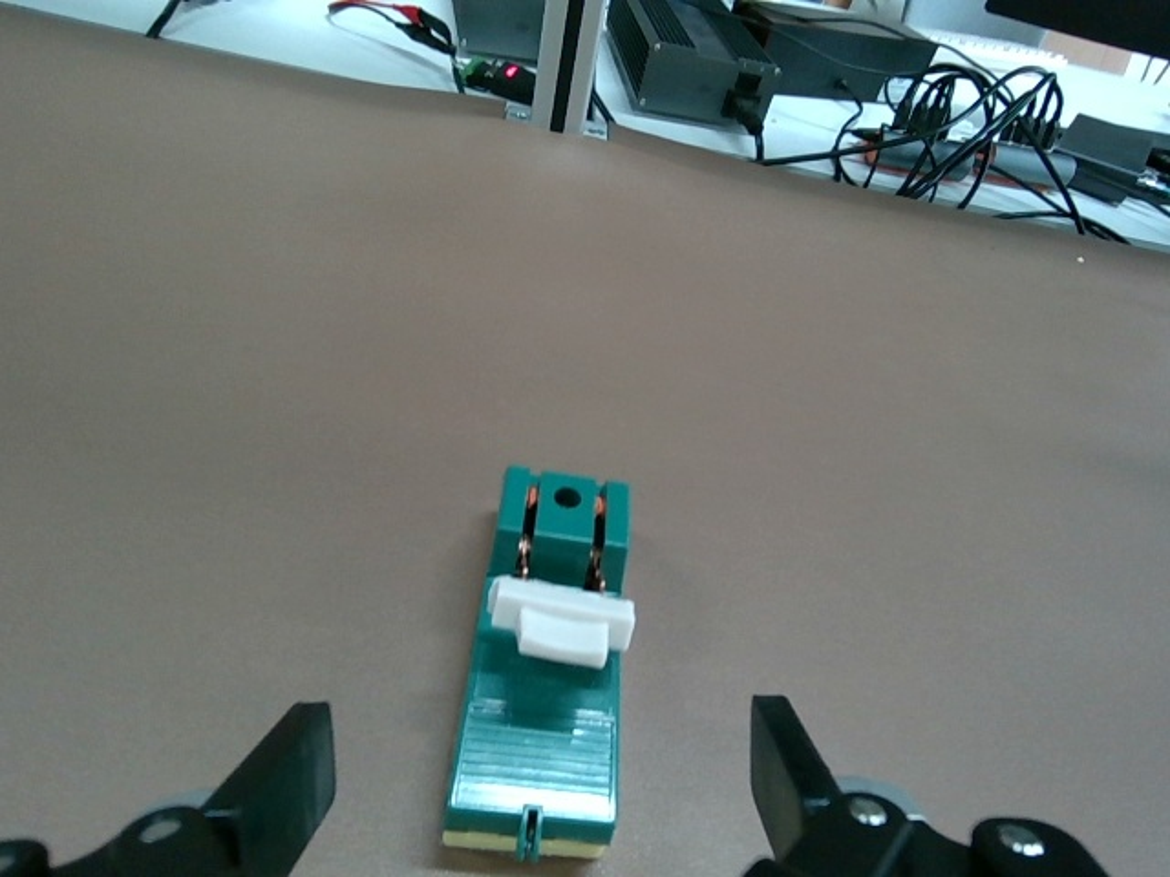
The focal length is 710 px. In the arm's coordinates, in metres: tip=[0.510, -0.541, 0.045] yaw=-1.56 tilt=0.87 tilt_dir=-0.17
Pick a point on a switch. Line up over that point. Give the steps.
Switch: pixel (542, 689)
Spot straight below the gripper: (534, 746)
Offset right in the image: about 0.001 m
Offset up in the image: about 0.015 m
Image right, in the arm's axes = (cos(yaw), sin(yaw)) = (cos(-1.56), sin(-1.56)) = (0.011, -1.000)
Image up, in the arm's axes = (-sin(yaw), cos(yaw)) = (1.000, 0.011)
Move = offset right * image right + offset up * image up = 0.001 * (0.011, -1.000) + 0.015 * (1.000, 0.011) = (0.015, -0.001) m
New position = tip + move = (0.510, -0.541) + (0.015, -0.001) = (0.525, -0.542) m
Length of the move = sqrt(0.015^2 + (-0.001)^2) = 0.015 m
Already lined up (within 0.02 m)? 0.015 < 0.02, so yes
